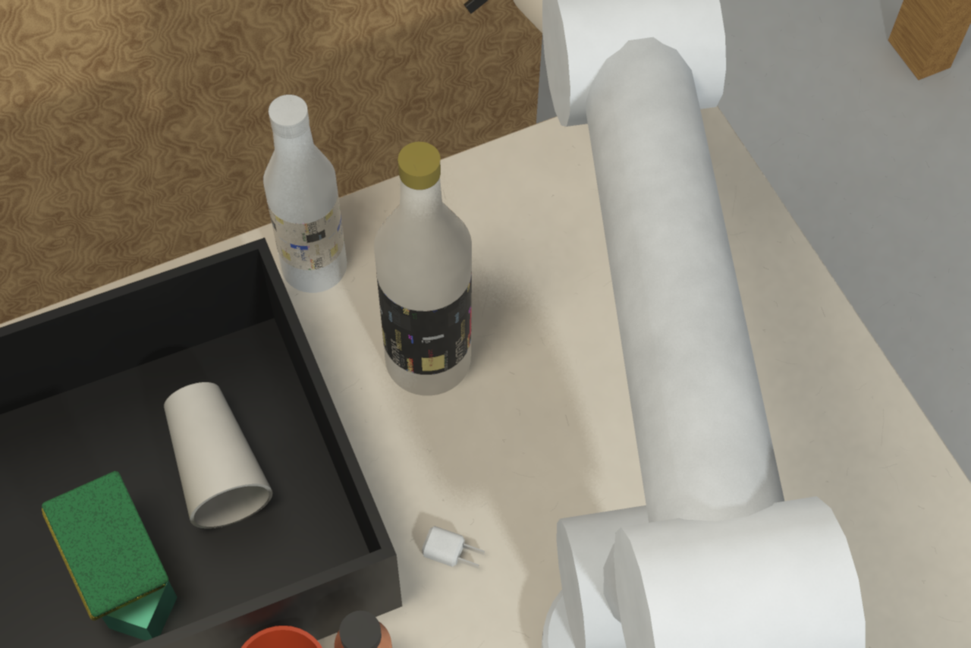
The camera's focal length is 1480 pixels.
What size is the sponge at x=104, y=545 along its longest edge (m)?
Probably 0.1 m.
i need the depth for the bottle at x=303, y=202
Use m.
1.2 m from the camera.
